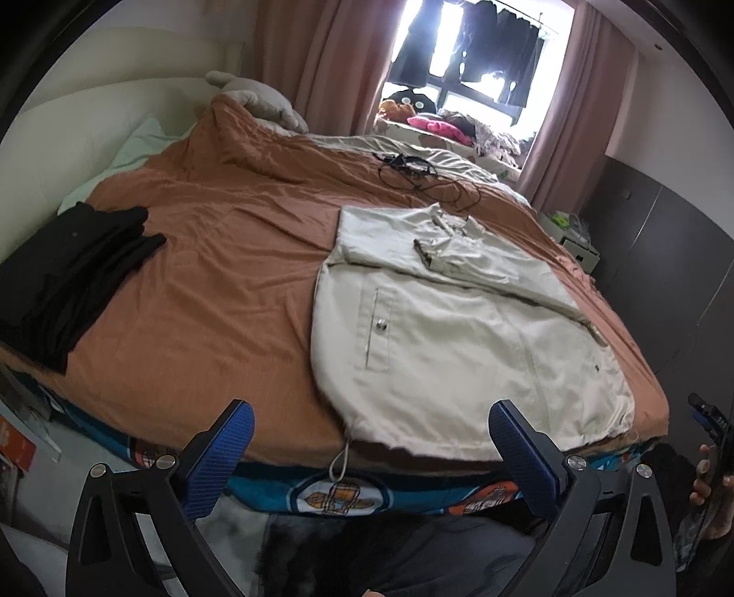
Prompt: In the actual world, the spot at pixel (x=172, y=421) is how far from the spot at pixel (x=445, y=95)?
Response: ~2.809 meters

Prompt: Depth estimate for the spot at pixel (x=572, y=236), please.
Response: ~1.417 meters

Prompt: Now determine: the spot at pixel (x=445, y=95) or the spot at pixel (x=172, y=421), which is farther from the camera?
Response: The spot at pixel (x=445, y=95)

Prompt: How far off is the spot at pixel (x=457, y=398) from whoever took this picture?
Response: ~0.307 meters

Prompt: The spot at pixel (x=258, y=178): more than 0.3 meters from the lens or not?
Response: Yes

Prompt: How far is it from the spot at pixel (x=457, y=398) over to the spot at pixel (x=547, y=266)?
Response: ~0.671 meters

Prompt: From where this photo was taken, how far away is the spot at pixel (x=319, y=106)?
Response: ~1.287 meters

